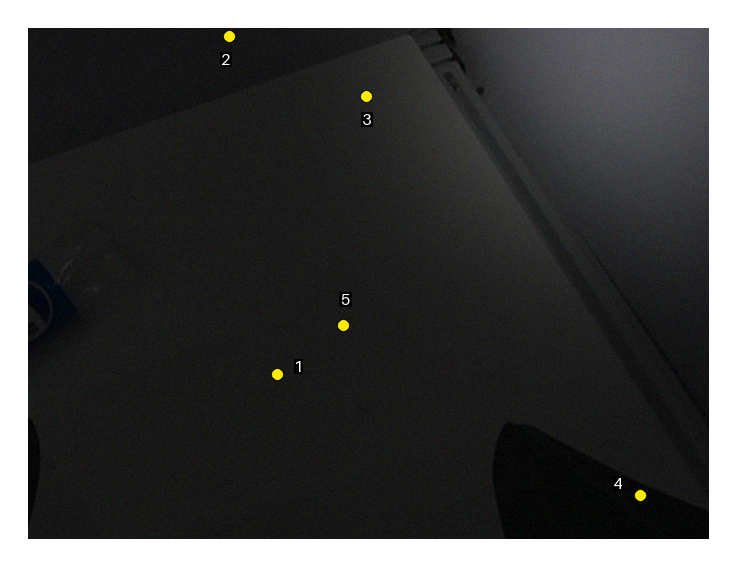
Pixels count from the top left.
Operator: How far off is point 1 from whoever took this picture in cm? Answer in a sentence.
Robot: The image puts point 1 at a depth of 57.1 cm.
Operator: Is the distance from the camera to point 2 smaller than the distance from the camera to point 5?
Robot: no
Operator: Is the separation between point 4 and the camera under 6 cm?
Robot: no
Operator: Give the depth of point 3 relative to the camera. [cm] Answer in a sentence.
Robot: Seen from the camera, point 3 lies at a depth of 74.0 cm.
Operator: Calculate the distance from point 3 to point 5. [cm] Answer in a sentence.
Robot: In the real scene, point 3 and point 5 are separated by 25.8 cm, point to point.
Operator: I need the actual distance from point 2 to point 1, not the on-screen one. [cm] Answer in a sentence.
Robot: The direct distance between point 2 and point 1 works out to 35.0 cm.
